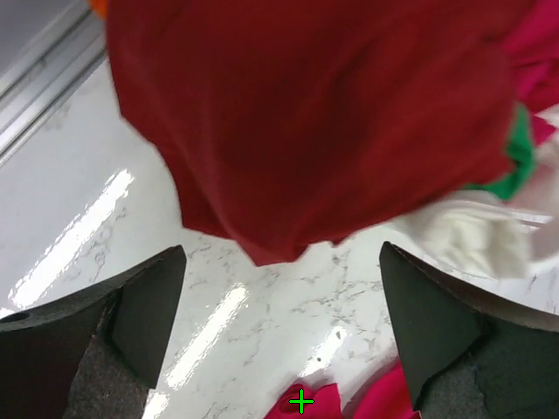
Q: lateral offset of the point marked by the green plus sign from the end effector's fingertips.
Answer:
Measured sideways from the fingers, the position of the point marked by the green plus sign is 20 mm to the right.
